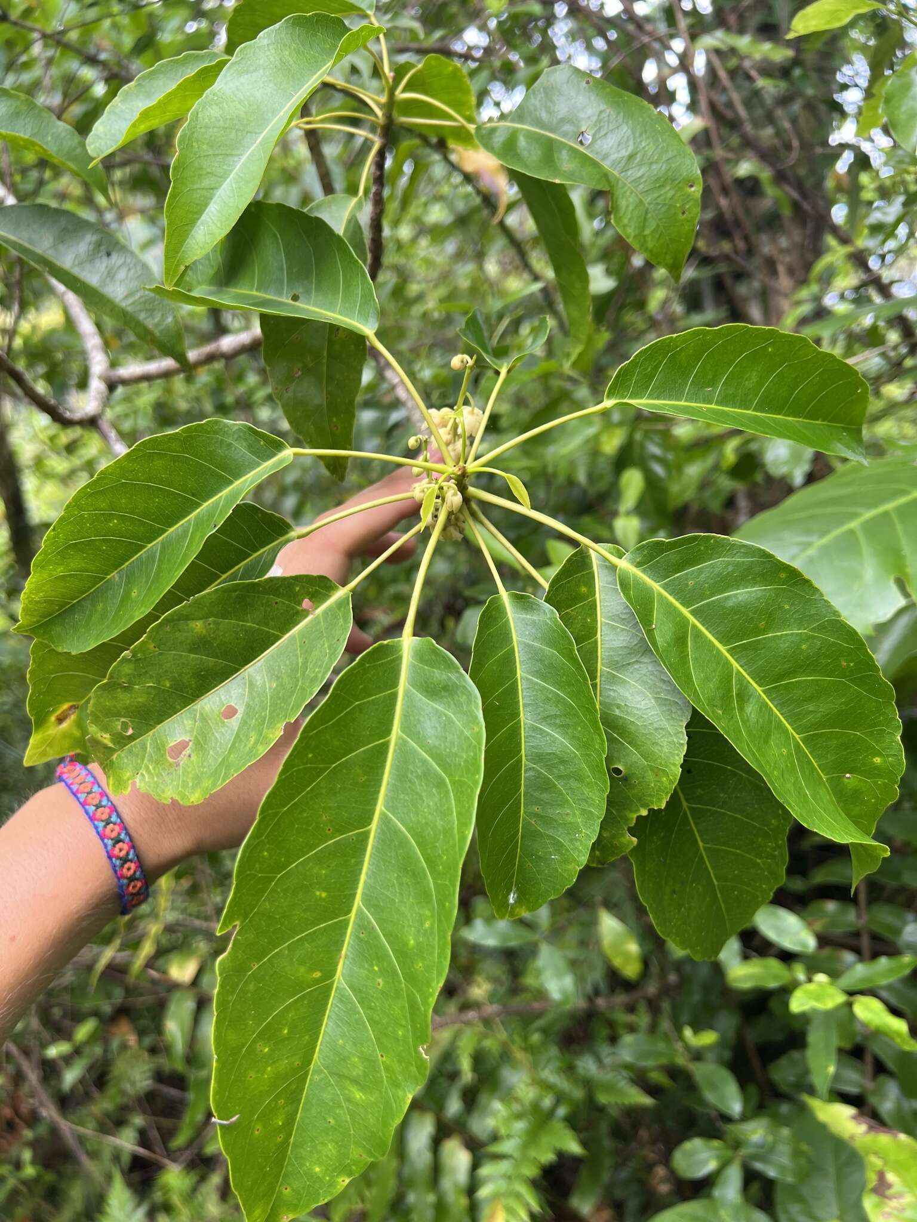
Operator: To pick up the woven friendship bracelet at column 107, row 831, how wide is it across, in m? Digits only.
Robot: 0.011
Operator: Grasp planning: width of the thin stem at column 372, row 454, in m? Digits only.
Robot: 0.002
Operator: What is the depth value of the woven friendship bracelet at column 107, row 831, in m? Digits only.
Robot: 0.368
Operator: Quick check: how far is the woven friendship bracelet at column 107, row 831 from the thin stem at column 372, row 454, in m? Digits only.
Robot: 0.188
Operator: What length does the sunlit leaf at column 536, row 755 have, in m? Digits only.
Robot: 0.092
